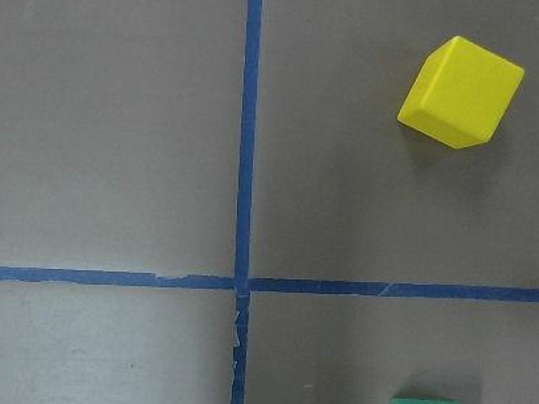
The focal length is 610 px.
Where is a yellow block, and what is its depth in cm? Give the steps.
Location: (464, 90)
Edge pixels: (420, 74), (502, 114)
Apparent size = sqrt((502 - 420)**2 + (114 - 74)**2) = 91 px
Real size ~ 5.8 cm
Distance = focal length * real size / apparent size = 610 * 5.8 / 91 = 38.9 cm
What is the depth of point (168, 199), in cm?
43.9
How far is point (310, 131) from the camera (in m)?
0.433
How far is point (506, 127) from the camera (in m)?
0.430
